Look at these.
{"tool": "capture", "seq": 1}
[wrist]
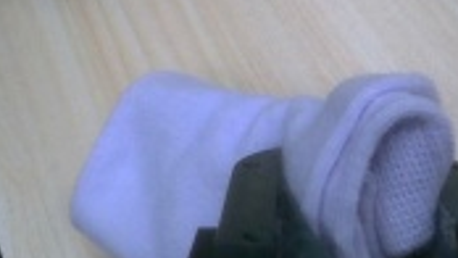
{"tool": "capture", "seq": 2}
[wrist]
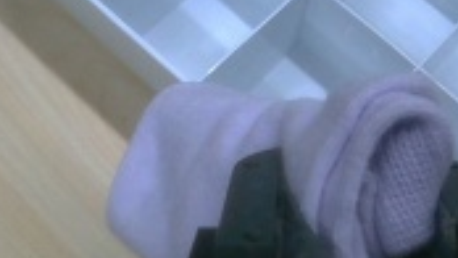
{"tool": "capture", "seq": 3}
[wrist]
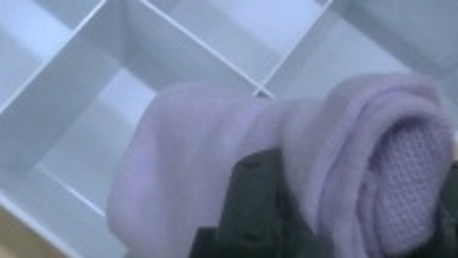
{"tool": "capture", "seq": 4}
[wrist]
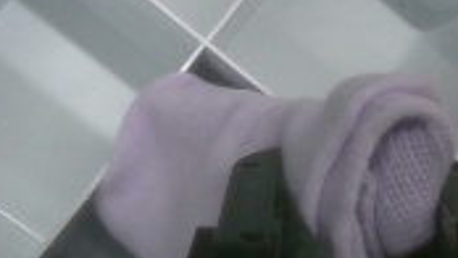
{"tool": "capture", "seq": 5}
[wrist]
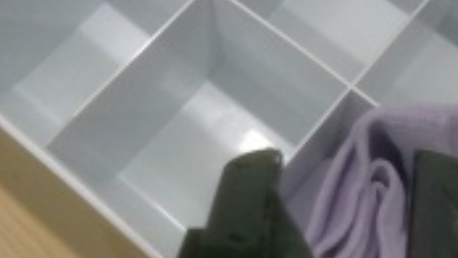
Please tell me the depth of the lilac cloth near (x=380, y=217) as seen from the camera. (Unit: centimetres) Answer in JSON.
{"estimate_cm": 15.6}

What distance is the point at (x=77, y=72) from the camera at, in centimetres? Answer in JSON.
{"estimate_cm": 25.3}

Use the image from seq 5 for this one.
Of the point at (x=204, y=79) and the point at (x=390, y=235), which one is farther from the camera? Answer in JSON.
{"estimate": "point at (x=204, y=79)"}

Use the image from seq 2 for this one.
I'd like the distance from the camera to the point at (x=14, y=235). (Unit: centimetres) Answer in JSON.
{"estimate_cm": 27.6}

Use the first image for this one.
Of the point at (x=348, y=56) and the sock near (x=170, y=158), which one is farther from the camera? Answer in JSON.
{"estimate": "point at (x=348, y=56)"}

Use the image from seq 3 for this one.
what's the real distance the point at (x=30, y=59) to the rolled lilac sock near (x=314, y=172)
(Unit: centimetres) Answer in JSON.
{"estimate_cm": 20.0}

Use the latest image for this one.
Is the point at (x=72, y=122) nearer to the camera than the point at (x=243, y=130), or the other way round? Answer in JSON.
{"estimate": "point at (x=72, y=122)"}

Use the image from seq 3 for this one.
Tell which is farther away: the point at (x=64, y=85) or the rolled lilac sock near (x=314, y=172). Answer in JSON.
{"estimate": "point at (x=64, y=85)"}

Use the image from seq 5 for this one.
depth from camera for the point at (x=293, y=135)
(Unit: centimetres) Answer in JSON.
{"estimate_cm": 23.3}

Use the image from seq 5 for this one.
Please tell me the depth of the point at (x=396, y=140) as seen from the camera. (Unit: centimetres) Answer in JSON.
{"estimate_cm": 15.4}

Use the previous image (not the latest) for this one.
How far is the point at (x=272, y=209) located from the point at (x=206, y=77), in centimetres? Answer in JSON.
{"estimate_cm": 8.1}

